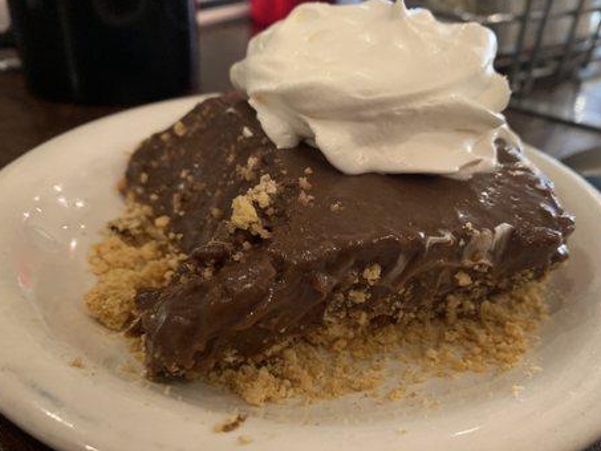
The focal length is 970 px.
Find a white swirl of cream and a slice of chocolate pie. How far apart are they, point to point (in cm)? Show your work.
White swirl of cream: pixel (380, 89), depth ≈ 27.1 cm
Slice of chocolate pie: pixel (319, 242), depth ≈ 24.3 cm
Difference across the image ≈ 4.6 cm
Depth difference = 27.1 − 24.3 = 2.8 cm
Straight-line distance = √(difference across the image² + depth difference²) = √(4.6² + 2.8²) = 5.4 cm
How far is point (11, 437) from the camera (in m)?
0.232
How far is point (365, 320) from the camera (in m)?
0.263
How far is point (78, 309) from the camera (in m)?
0.261
